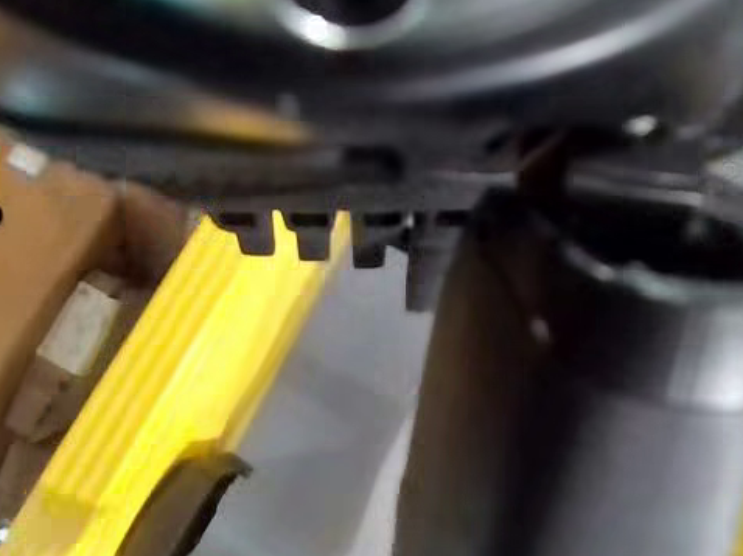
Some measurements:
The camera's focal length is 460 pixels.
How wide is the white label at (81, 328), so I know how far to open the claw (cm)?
Somewhere near 5.8 cm.
